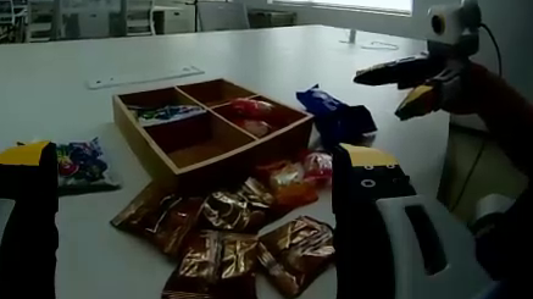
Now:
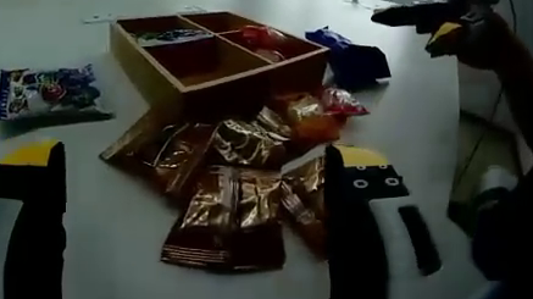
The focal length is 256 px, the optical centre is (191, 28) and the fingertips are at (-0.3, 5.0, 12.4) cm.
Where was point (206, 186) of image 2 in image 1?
[196, 247]
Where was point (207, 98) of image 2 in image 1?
[198, 176]
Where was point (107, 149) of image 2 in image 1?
[116, 217]
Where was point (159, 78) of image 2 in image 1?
[157, 158]
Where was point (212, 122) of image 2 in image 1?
[202, 195]
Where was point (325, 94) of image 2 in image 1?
[306, 160]
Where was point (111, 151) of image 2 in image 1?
[119, 219]
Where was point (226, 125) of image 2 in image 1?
[214, 196]
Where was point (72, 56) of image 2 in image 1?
[80, 123]
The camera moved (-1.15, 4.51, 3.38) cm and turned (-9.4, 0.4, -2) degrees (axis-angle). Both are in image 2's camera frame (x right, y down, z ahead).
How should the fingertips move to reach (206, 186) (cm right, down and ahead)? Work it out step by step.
In image 1: (196, 247)
Lens distortion: too large to triangulate
Depth by eye ≈ 12.8 cm
Right of the camera ≈ 0.8 cm
Down from the camera ≈ 9.1 cm
From the fingertips = (right, down, depth) - fingertips = (0.8, 9.1, 12.8) - (-0.3, 5.0, 12.4) = (1.1, 4.1, 0.4) cm
Is that point where the fingertips would close? no
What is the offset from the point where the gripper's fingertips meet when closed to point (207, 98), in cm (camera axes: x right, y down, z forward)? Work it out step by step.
In image 1: (198, 176)
Lens distortion: too large to triangulate
Depth by eye ≈ 18.7 cm
Right of the camera = (x - centre x) · depth / focal length = (207 - 191) · 18.7 / 256 = 1.2 cm
Down from the camera = (y - centre y) · depth / focal length = (98 - 28) · 18.7 / 256 = 5.1 cm
From the fingertips = (right, down, depth) - fingertips = (1.2, 5.1, 18.7) - (-0.3, 5.0, 12.4) = (1.5, 0.1, 6.3) cm
Is that point where the fingertips would close? no
